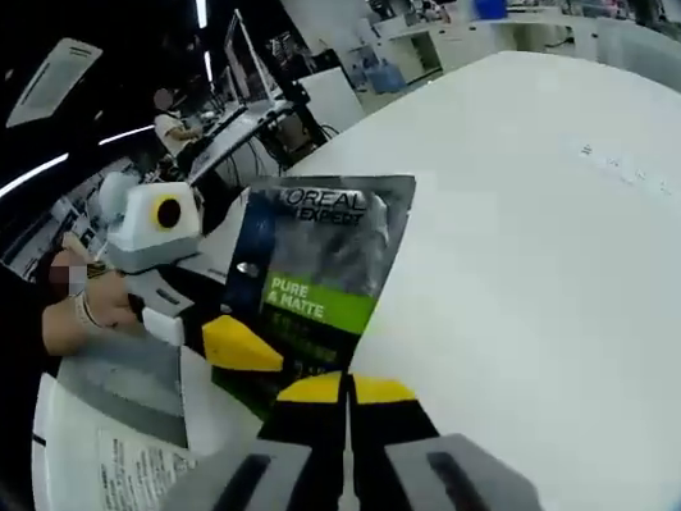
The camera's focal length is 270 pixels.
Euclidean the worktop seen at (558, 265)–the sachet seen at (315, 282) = 0.192 meters.
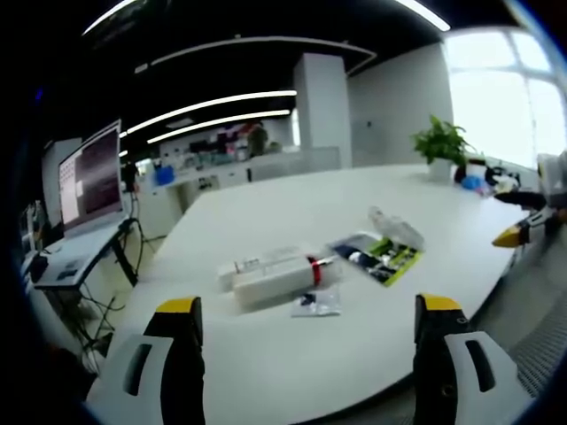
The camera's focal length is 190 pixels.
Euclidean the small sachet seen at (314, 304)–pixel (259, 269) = 0.097 meters.
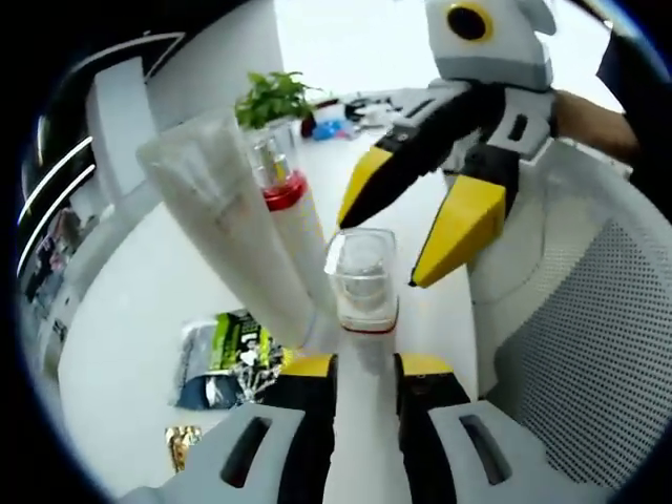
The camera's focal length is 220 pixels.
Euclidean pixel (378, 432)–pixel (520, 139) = 0.196 meters.
